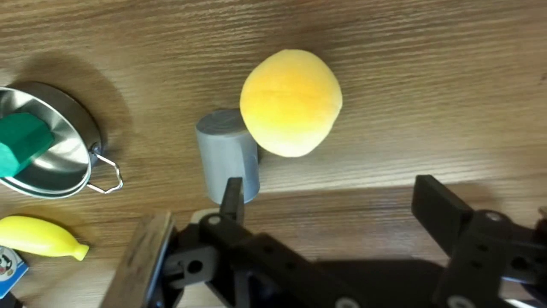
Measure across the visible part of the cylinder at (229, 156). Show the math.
True span ≈ 4.1 cm
Endpoints: (202, 162), (258, 151)
Apparent span = √((258 - 202)² + (162 - 151)²) = 57 px
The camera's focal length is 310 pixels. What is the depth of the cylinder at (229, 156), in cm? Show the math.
Depth = focal length × true span / apparent span = 310 × 4.1 / 57 = 22.3 cm
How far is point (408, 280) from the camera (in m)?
0.087
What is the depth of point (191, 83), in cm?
22.7
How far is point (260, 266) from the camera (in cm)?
8.5
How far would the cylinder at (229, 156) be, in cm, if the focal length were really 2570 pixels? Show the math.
Depth = focal length × true span / apparent span = 2570 × 4.1 / 57 = 184.9 cm
